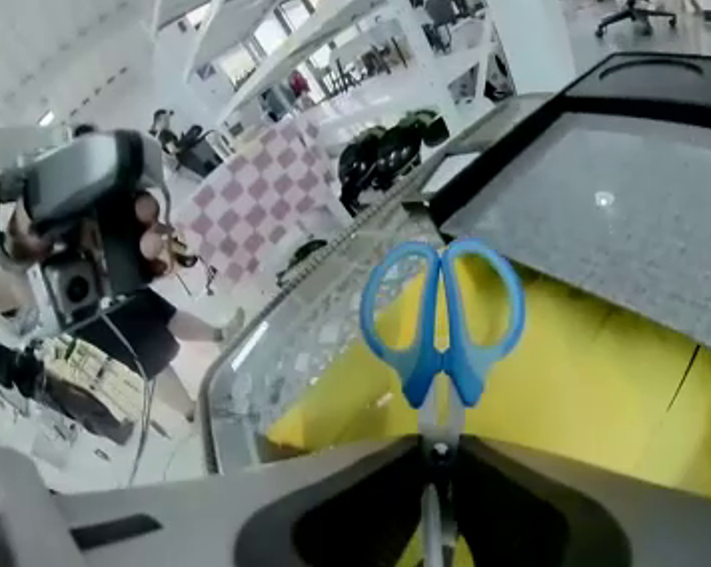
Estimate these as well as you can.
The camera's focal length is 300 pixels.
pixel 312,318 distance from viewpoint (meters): 0.330
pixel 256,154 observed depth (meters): 1.237
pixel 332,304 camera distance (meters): 0.323
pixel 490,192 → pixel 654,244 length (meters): 0.097
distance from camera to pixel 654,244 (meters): 0.080
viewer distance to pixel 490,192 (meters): 0.161
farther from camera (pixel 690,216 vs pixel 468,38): pixel 468,38
